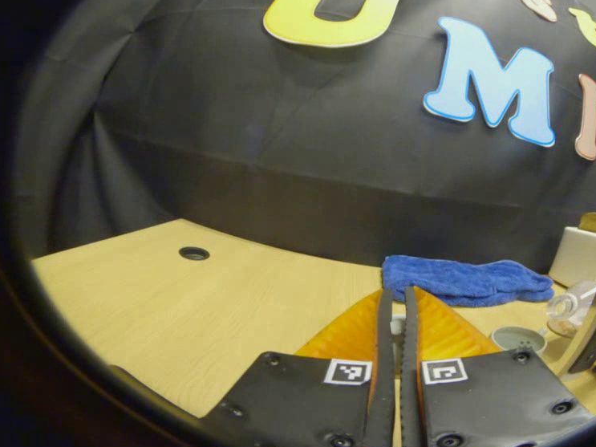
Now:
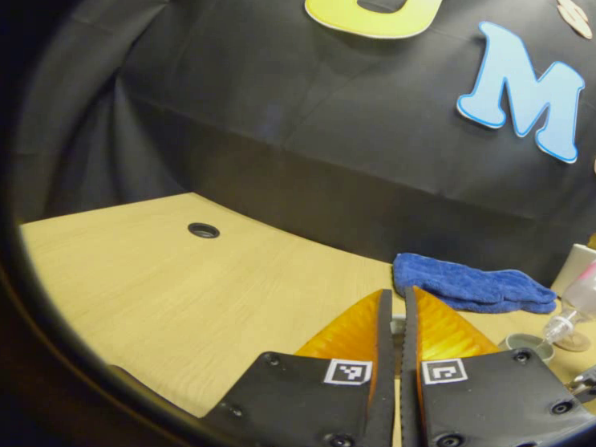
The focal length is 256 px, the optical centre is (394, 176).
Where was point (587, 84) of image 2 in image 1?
[556, 66]
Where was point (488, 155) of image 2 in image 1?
[462, 149]
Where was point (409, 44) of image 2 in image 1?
[370, 49]
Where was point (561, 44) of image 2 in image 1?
[525, 30]
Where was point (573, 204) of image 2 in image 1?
[558, 187]
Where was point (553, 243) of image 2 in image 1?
[543, 228]
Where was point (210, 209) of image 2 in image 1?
[199, 232]
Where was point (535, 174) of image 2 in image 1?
[514, 162]
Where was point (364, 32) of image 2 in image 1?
[324, 43]
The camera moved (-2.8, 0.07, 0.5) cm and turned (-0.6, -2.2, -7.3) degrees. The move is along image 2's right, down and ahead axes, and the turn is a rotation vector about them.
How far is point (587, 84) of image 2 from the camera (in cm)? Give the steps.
Match in image 1: (556, 66)
Lens distortion: too large to triangulate
Estimated depth ≈ 57.9 cm
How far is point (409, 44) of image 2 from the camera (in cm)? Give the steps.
Match in image 1: (370, 49)
Lens distortion: too large to triangulate
Estimated depth ≈ 49.6 cm
